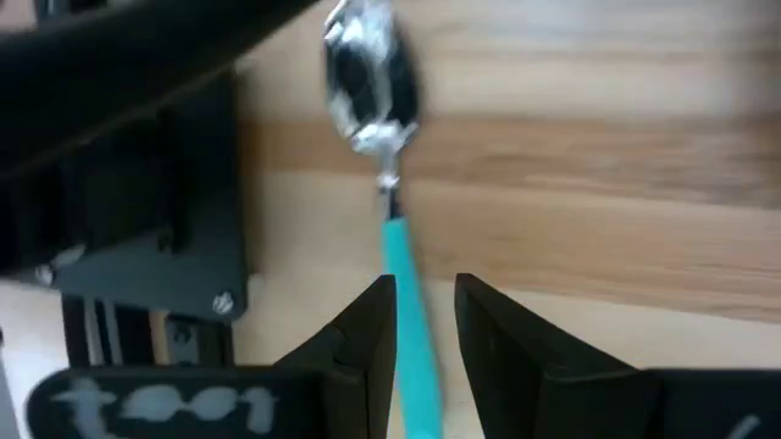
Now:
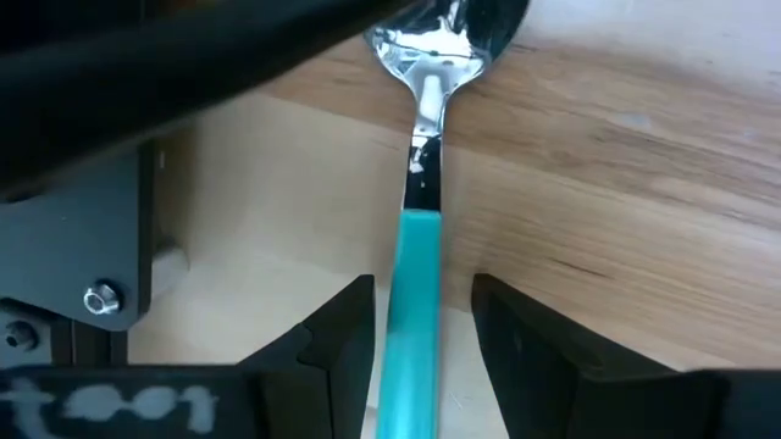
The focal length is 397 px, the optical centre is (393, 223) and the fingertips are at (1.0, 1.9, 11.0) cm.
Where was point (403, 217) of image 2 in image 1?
[383, 229]
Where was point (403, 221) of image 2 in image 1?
[383, 231]
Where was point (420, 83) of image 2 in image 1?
[377, 152]
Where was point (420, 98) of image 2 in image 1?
[381, 161]
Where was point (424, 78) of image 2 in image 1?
[379, 149]
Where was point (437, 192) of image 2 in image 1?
[404, 208]
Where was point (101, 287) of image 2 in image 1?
[222, 294]
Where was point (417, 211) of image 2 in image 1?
[391, 221]
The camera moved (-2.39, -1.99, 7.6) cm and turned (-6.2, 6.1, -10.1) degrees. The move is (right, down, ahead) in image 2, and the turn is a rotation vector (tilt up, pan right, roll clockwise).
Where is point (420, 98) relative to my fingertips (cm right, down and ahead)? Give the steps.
Same point in image 1: (381, 161)
Lens distortion: small
Without the rotation = (381, 161) rotated by (6.2, -6.1, 10.1) degrees = (353, 111)
Shift in x = 353 - 420 = -67 px
Pixels from centre = 353 - 393 = -40 px
Depth = (focal length · move right - pixels from centre · move ahead) / shift = (397 · (-2.39) - (-40) · 7.6) / (-67) = (-948.83 - (-304)) / (-67) = -644.83 / (-67) = 9.6 cm
Right of the camera = (x - centre x) · depth / focal length = (420 - 393) · 9.6 / 397 = 0.7 cm
Down from the camera = (y - centre y) · depth / focal length = (98 - 223) · 9.6 / 397 = -3.0 cm
Offset = (right, down, depth) - fingertips = (0.7, -3.0, 9.6) - (1.0, 1.9, 11.0) = (-0.3, -4.9, -1.4) cm
Would the fingertips close on that exact spot? no
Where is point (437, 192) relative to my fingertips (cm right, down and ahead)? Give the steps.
Same point in image 1: (404, 208)
Lens distortion: small
Without the rotation = (404, 208) rotated by (6.2, -6.1, 10.1) degrees = (368, 163)
Shift in x = 368 - 437 = -69 px
Pixels from centre = 368 - 393 = -25 px
Depth = (focal length · move right - pixels from centre · move ahead) / shift = (397 · (-2.39) - (-25) · 7.6) / (-69) = (-948.83 - (-190)) / (-69) = -758.83 / (-69) = 11.0 cm
Right of the camera = (x - centre x) · depth / focal length = (437 - 393) · 11.0 / 397 = 1.2 cm
Down from the camera = (y - centre y) · depth / focal length = (192 - 223) · 11.0 / 397 = -0.9 cm
Offset = (right, down, depth) - fingertips = (1.2, -0.9, 11.0) - (1.0, 1.9, 11.0) = (0.2, -2.8, 0.0) cm
Would the fingertips close on that exact spot? no
